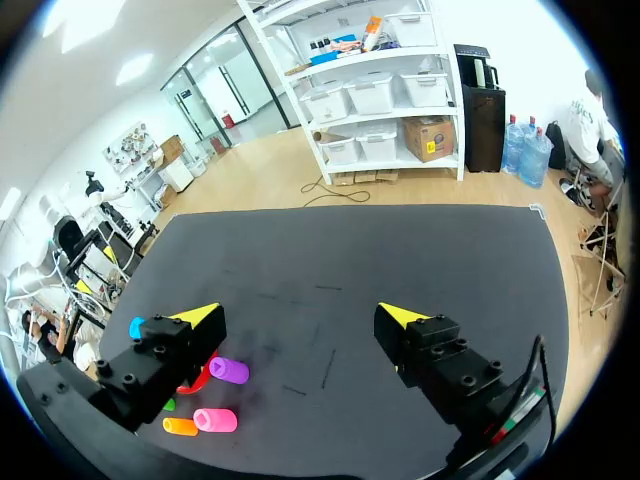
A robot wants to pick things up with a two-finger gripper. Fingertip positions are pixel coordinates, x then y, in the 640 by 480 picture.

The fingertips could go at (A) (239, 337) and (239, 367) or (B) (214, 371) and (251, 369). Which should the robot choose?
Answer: B

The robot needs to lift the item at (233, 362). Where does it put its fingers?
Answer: [[228, 388], [235, 354]]

